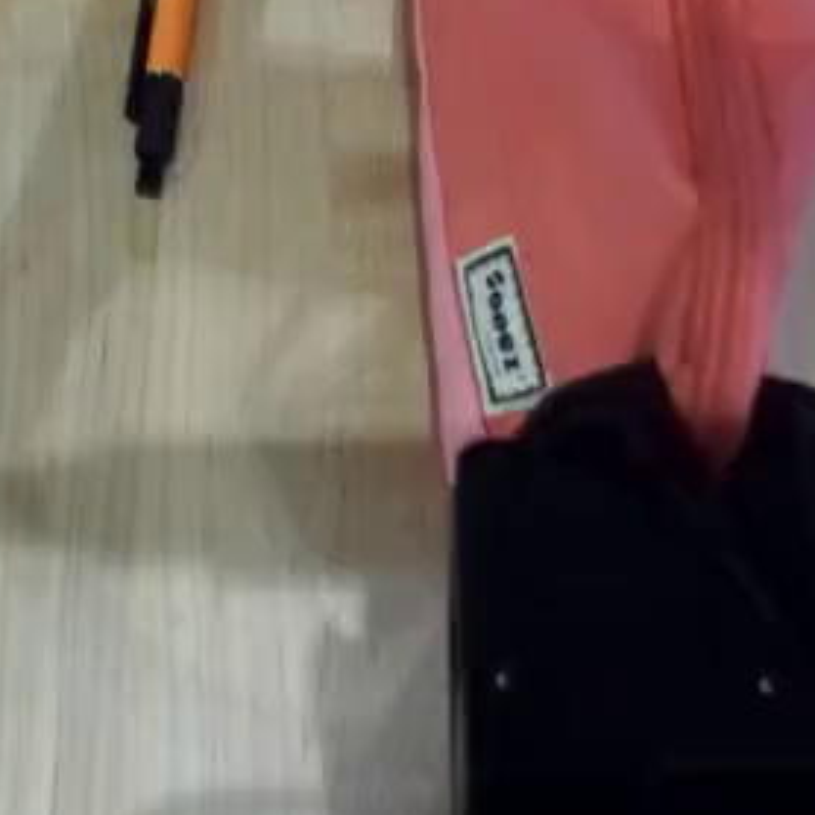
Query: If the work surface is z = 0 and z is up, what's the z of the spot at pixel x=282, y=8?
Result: About 0.0 centimeters
